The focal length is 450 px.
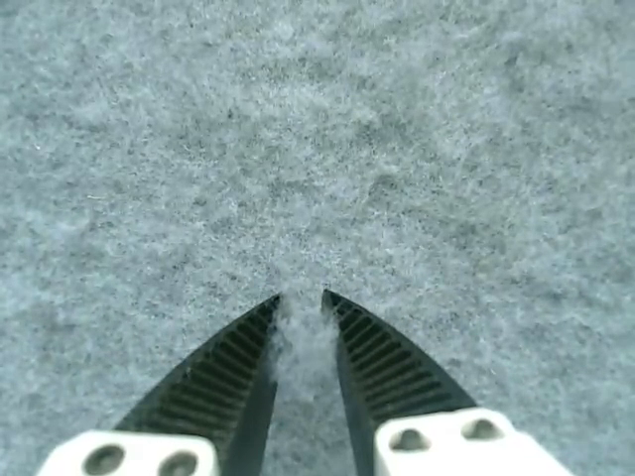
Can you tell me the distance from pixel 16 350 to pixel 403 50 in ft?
0.493

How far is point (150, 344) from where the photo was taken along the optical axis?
0.136 metres

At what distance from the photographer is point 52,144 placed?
0.462 feet

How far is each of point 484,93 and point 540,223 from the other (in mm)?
43

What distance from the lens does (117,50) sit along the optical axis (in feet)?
0.466

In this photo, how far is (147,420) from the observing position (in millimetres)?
80

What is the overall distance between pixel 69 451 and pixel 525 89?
14.5 cm

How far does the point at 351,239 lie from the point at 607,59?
0.095 metres

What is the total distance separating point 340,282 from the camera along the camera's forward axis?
0.442 ft

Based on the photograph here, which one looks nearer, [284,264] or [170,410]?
[170,410]

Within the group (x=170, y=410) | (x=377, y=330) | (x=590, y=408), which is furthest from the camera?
(x=590, y=408)

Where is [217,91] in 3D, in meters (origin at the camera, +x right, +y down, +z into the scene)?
(-0.031, -0.045, 0.140)

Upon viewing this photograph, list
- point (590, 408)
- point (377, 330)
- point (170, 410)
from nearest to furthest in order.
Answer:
point (170, 410)
point (377, 330)
point (590, 408)

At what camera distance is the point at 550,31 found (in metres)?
0.138

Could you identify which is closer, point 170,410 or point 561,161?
point 170,410

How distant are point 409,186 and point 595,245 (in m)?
0.057

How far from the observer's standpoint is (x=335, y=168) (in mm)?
137

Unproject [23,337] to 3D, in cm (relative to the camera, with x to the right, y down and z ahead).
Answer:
(-9.0, 3.1, 13.7)

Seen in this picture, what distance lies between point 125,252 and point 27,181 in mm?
39

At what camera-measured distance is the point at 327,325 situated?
13.3 cm

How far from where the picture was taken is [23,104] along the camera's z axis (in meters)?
0.142

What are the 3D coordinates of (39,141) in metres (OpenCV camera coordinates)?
(-0.087, -0.030, 0.141)

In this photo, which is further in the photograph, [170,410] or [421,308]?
[421,308]
